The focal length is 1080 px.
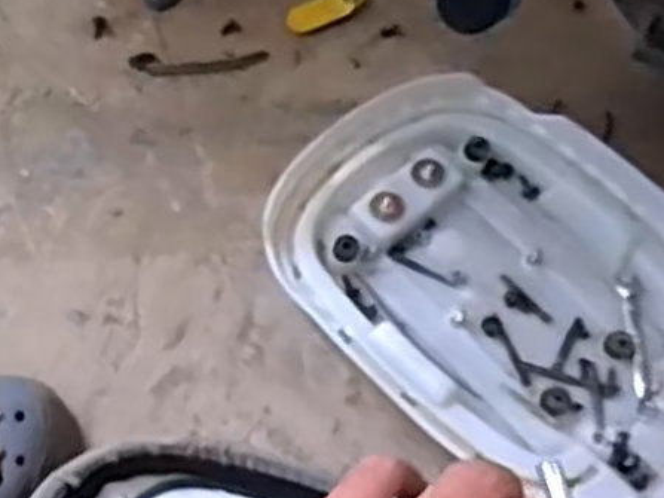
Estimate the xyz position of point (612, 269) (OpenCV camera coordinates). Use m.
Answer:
(0.206, 0.015, 0.854)

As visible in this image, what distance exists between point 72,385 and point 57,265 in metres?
0.101

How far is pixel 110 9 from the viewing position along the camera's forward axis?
94.2cm

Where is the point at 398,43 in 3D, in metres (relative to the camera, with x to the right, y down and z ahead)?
(0.056, -0.179, 0.956)

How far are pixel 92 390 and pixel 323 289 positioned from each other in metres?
0.188

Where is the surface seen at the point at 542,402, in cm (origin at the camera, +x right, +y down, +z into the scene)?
(14.5, 10.7, 80.3)

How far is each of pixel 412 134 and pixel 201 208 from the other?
0.594 feet

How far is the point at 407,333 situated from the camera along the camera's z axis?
816 mm

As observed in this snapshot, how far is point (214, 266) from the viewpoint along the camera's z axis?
83.9 centimetres

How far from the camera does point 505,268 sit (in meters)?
0.849

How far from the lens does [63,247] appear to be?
0.831 m

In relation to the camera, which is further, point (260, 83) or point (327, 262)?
point (260, 83)

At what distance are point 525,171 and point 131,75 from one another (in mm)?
335

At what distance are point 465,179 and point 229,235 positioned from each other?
0.190 metres

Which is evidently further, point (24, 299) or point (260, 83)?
point (260, 83)

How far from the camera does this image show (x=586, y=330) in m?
0.830

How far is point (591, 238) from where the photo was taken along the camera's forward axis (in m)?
0.864

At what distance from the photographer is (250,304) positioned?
83.0 centimetres

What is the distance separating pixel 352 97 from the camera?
0.934 meters

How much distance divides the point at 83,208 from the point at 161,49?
0.171 m
